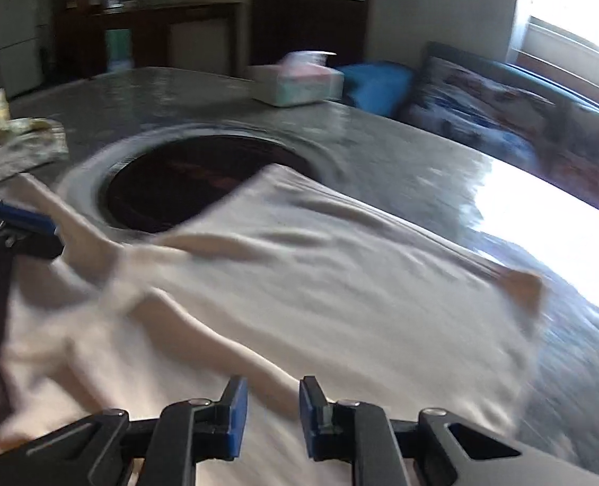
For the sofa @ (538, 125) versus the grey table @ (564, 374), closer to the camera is the grey table.
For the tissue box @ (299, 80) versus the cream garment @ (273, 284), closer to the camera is the cream garment.
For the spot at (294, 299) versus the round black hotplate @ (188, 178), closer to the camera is the spot at (294, 299).
